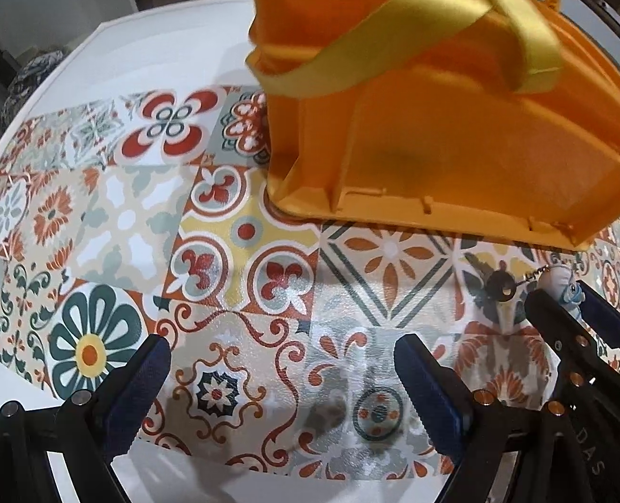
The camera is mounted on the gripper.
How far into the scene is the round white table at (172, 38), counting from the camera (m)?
0.285 m.
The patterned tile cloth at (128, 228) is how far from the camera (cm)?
17.9 cm.
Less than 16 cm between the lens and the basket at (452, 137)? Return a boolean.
True
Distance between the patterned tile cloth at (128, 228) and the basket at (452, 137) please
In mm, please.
207 mm.
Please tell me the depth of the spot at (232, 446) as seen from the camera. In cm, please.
13.4 cm.
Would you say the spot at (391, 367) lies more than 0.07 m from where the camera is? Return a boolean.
True
